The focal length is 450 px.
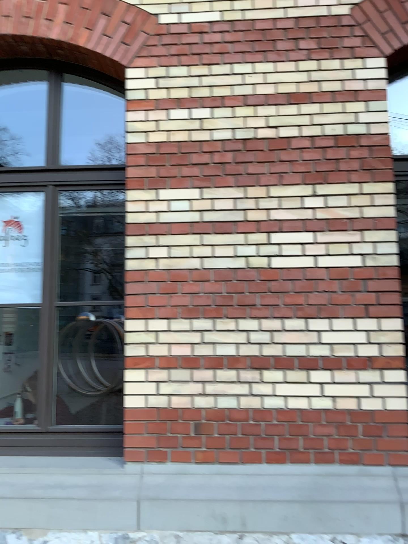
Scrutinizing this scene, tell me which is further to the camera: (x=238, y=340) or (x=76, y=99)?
(x=76, y=99)

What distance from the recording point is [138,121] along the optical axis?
274 cm

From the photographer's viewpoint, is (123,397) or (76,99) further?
(76,99)

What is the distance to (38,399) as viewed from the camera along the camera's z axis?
2.82 meters

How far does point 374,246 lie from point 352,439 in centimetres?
108

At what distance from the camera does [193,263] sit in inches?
104

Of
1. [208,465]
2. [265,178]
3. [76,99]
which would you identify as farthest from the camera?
[76,99]

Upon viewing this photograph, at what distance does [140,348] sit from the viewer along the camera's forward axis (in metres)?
2.58

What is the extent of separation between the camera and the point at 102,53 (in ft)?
9.26

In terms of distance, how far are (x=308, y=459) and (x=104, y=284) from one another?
1590 mm

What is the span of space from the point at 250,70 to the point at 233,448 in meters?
2.22

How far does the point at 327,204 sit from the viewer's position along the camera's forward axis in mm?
2631

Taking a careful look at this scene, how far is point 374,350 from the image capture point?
8.23 ft

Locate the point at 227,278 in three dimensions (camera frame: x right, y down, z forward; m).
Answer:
(0.14, 0.07, 2.61)

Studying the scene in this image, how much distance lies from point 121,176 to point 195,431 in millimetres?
1659

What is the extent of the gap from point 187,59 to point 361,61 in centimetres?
106

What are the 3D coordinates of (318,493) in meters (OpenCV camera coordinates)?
(0.61, 1.19, 2.36)

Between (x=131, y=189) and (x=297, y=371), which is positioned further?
(x=131, y=189)

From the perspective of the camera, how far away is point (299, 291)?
8.47 ft

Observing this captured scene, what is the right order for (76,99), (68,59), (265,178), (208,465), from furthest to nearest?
(76,99)
(68,59)
(265,178)
(208,465)

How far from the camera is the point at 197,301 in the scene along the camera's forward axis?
2.60 meters

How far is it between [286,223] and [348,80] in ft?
3.12

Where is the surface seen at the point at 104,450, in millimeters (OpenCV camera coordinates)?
(-592, 1102, 2693)
